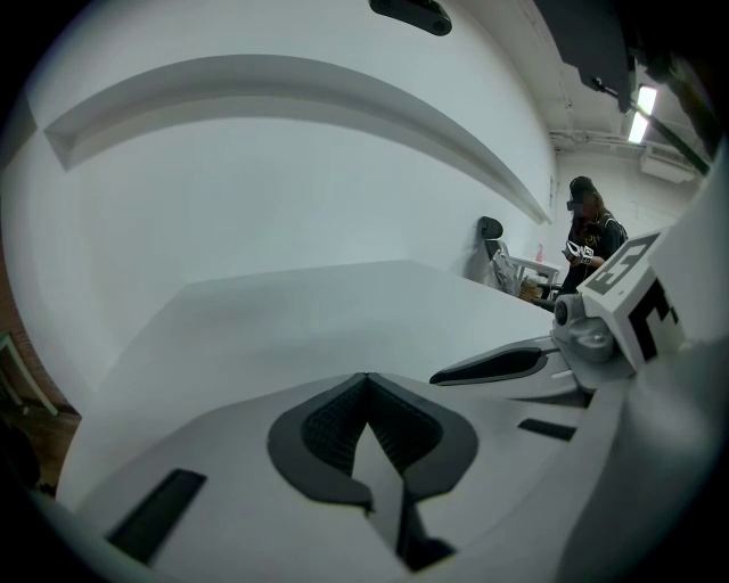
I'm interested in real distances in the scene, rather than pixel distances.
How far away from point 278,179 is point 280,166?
47 mm

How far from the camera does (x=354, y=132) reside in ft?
1.82

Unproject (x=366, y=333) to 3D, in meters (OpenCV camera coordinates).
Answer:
(0.002, 0.079, 0.306)

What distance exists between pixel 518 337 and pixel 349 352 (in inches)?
13.43

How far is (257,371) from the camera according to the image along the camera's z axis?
20.7 centimetres

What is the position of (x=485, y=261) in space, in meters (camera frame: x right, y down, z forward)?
(1.063, -0.248, 1.322)

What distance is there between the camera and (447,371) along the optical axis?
5.35 inches

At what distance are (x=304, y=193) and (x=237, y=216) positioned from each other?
253mm

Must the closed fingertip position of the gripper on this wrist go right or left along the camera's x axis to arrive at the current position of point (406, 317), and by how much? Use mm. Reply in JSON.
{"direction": "right", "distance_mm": 80}

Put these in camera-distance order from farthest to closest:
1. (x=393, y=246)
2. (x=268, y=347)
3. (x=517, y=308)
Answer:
(x=393, y=246) > (x=517, y=308) > (x=268, y=347)

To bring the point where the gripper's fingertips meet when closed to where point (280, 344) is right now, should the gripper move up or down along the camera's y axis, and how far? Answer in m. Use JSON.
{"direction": "down", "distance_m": 0.039}

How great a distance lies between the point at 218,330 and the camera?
27.1 cm

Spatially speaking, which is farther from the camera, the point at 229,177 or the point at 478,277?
the point at 478,277

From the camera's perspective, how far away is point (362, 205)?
68.6 cm

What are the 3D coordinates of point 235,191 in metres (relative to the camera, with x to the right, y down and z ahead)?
(-0.437, -0.330, 0.451)

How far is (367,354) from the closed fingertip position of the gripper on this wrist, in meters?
0.15

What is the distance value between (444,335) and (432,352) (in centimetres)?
5.9

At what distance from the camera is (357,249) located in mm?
745

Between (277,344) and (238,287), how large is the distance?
0.33 meters

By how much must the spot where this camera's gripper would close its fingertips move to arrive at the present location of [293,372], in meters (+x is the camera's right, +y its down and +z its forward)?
(-0.107, 0.062, 0.104)

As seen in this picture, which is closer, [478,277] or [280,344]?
[280,344]

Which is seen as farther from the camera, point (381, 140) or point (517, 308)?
point (381, 140)

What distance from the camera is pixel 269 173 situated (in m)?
0.48

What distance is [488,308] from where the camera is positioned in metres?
0.40

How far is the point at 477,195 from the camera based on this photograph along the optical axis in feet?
3.32

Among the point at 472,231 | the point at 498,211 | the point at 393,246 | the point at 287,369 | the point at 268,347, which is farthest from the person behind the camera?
the point at 498,211

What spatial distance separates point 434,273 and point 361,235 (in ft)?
1.15
